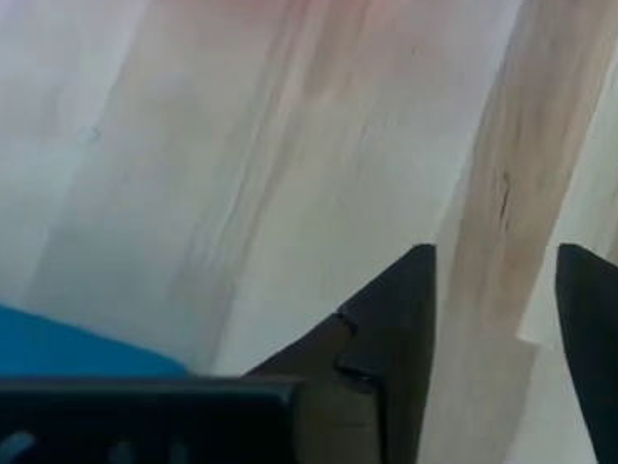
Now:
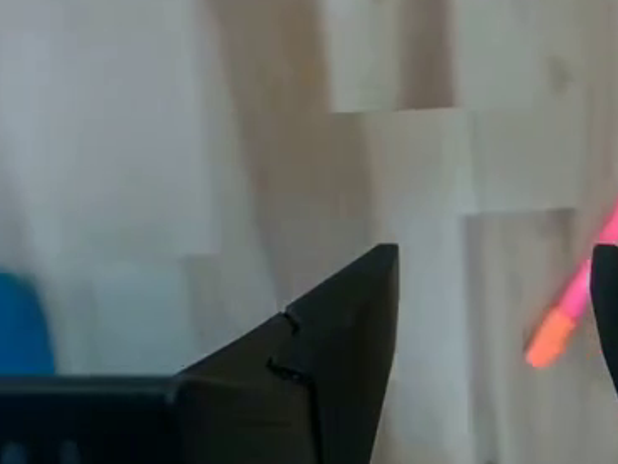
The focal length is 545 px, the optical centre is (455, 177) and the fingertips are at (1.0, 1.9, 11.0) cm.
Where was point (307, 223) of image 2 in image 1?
[458, 417]
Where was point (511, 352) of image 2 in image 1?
out of view
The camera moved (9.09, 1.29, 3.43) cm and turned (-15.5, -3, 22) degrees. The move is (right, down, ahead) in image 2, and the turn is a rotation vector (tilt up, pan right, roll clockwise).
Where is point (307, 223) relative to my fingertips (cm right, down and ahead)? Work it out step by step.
Match in image 1: (458, 417)
Lens distortion: small
Corrected for the turn = (458, 417) rotated by (15.5, 3, -22) degrees = (542, 238)
Shift in x = 542 - 307 = 235 px
Pixels from centre = 542 - 455 = 87 px
Depth = (focal length * move right - pixels from centre * move ahead) / shift = (545 * 9.09 - 87 * 3.43) / 235 = (4954.05 - 298.41) / 235 = 4655.64 / 235 = 19.8 cm
Right of the camera = (x - centre x) * depth / focal length = (307 - 455) * 19.8 / 545 = -5.4 cm
Down from the camera = (y - centre y) * depth / focal length = (223 - 177) * 19.8 / 545 = 1.7 cm
Offset = (right, down, depth) - fingertips = (-5.4, 1.7, 19.8) - (1.0, 1.9, 11.0) = (-6.4, -0.2, 8.8) cm
Would the fingertips close on that exact spot? no
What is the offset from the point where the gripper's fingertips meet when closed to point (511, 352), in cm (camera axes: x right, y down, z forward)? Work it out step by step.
Match in image 1: out of view, so can't triangulate
Estimated depth: about 21.8 cm
Right of the camera = (x - centre x) * depth / focal length = (511 - 455) * 21.8 / 545 = 2.2 cm
Down from the camera = (y - centre y) * depth / focal length = (352 - 177) * 21.8 / 545 = 7.0 cm
Offset = (right, down, depth) - fingertips = (2.2, 7.0, 21.8) - (1.0, 1.9, 11.0) = (1.2, 5.1, 10.8) cm
Would the fingertips close on that exact spot? no
